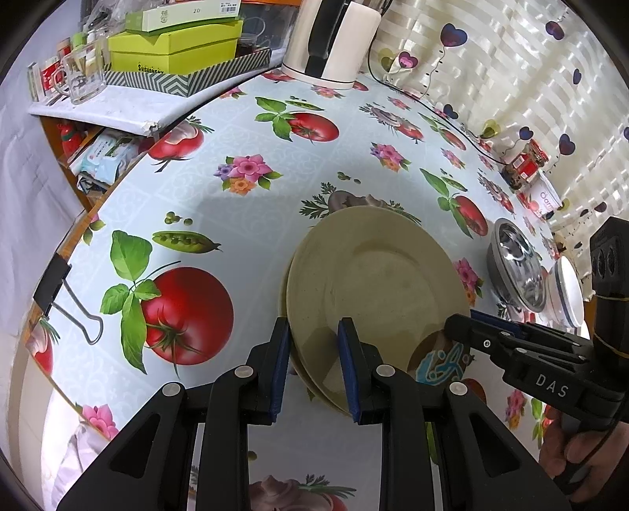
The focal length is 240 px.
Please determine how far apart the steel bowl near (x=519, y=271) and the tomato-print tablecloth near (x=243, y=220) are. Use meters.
About 0.355 m
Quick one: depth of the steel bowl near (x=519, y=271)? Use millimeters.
About 249 mm
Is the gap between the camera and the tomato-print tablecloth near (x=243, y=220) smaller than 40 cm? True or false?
True
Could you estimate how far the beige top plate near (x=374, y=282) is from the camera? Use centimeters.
About 15.7 cm
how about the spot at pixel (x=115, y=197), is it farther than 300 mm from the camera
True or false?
False
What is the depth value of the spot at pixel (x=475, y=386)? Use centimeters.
About 16.9 cm
